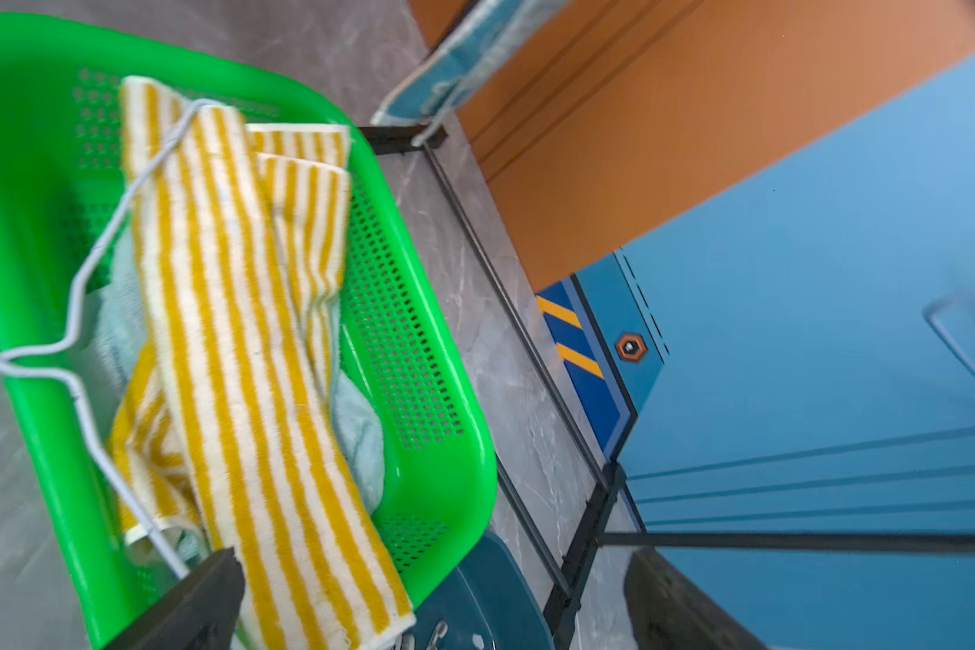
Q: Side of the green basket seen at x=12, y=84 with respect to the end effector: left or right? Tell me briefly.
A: Left, no doubt.
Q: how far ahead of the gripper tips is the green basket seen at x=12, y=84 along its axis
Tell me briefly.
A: Around 185 mm forward.
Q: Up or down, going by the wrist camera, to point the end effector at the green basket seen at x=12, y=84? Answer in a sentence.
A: Shift up.
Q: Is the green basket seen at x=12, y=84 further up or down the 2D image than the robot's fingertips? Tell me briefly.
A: In the 2D image, the green basket seen at x=12, y=84 appears further up.
